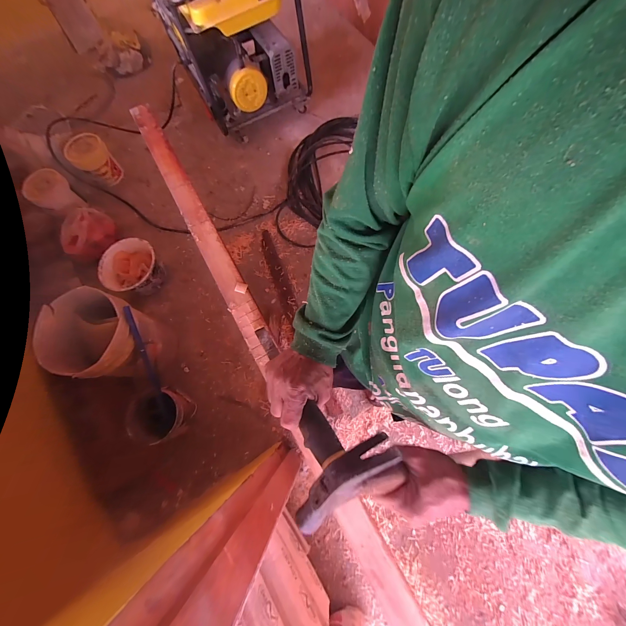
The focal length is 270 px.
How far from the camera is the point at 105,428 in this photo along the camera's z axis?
1.28 meters

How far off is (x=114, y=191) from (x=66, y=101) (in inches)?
26.54

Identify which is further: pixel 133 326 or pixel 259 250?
pixel 259 250

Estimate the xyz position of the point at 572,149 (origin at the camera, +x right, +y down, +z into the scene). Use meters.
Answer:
(0.102, -0.064, 0.108)

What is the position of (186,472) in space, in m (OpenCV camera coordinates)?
(-0.539, 0.679, 1.169)

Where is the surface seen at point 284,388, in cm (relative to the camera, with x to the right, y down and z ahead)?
(-3.3, 8.9, 32.5)

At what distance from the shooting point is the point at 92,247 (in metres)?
1.31

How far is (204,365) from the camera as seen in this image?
4.203 ft

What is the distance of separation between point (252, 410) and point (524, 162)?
1265mm

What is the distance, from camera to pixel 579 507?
26.9 cm

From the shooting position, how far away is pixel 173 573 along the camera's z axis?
1.089 ft

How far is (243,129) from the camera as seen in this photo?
159.7 cm

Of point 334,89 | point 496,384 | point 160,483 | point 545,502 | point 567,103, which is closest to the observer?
point 567,103

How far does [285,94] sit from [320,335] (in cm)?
170.5

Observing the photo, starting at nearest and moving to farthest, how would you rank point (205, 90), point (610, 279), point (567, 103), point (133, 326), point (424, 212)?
point (567, 103) < point (610, 279) < point (424, 212) < point (133, 326) < point (205, 90)

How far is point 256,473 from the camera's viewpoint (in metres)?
0.70

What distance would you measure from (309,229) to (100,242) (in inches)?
40.46

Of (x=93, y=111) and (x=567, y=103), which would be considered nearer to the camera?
(x=567, y=103)

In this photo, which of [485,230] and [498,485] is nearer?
[485,230]

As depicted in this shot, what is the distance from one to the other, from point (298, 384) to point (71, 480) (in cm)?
141.8

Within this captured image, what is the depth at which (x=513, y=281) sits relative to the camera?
15.1 cm

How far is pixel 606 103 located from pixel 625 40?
17mm

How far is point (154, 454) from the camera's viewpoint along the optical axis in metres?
1.22
